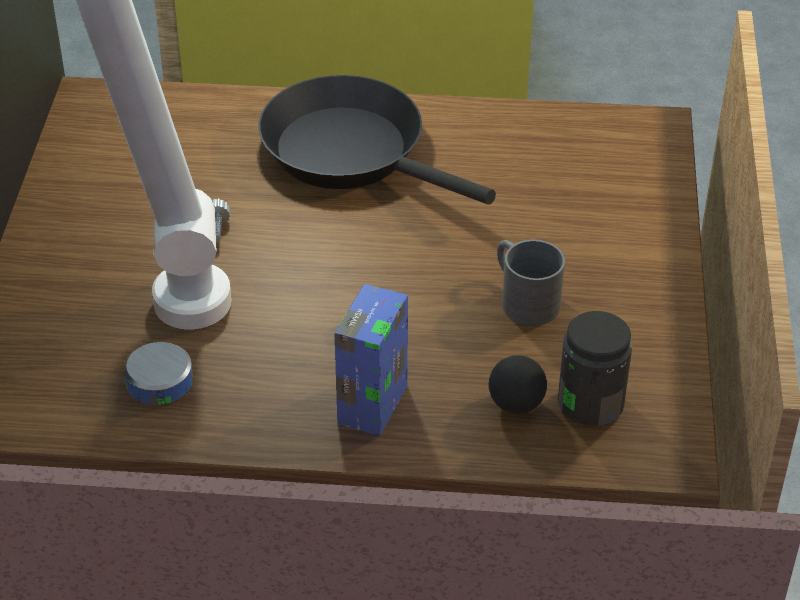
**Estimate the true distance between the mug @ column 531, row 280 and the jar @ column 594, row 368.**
around 0.20 m

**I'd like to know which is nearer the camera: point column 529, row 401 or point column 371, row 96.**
point column 529, row 401

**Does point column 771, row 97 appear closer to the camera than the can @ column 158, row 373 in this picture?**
no

